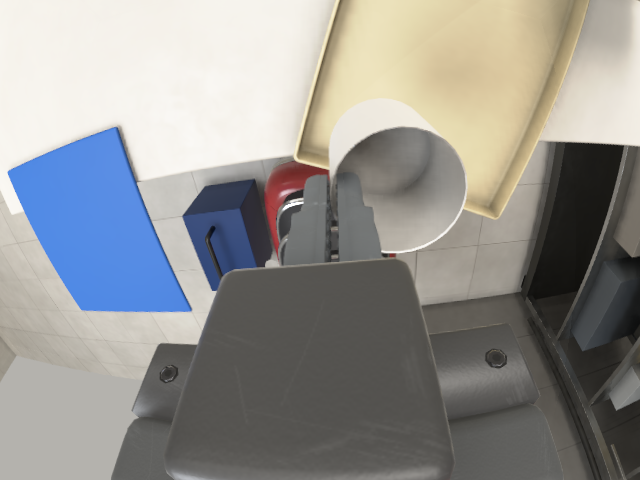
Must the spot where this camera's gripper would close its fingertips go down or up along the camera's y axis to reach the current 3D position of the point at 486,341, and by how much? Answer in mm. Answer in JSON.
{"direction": "down", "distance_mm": 47}

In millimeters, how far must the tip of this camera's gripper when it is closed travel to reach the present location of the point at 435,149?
78

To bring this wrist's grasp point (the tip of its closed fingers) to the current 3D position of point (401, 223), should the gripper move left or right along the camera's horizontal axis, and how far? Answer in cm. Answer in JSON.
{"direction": "right", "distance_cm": 4.2}

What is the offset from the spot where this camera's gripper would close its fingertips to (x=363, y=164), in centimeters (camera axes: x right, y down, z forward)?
(2.2, -2.4, 4.8)

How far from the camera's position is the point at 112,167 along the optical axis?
390mm

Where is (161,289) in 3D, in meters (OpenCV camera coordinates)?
(-0.275, 0.086, 0.516)

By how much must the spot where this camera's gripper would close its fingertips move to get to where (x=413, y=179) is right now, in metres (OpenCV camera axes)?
(0.058, -0.016, 0.053)

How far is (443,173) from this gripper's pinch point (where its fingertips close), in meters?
0.069

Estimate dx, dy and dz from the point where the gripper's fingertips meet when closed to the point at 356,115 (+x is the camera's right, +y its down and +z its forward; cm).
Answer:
(1.3, -4.3, 0.7)

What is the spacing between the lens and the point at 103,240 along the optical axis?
0.462 metres

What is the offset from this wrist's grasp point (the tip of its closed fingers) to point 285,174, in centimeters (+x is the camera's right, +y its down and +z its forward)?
(-11.8, -18.5, 86.6)

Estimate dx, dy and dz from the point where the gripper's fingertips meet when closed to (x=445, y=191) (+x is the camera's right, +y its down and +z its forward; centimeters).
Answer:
(6.5, -0.1, 1.0)

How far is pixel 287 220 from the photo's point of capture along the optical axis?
1010 millimetres

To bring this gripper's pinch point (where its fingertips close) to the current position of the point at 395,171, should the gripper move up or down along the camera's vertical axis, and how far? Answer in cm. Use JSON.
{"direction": "up", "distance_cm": 2.0}

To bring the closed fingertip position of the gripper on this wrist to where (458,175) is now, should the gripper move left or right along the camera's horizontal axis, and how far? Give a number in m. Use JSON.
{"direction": "right", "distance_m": 0.065}

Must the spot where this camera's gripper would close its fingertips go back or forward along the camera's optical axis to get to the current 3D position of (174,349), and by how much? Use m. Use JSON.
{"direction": "back", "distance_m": 0.100}

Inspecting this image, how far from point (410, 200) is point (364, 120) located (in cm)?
7.2

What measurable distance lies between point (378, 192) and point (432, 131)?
0.093 m

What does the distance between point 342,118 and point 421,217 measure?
0.254ft

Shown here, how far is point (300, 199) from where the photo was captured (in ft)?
3.254
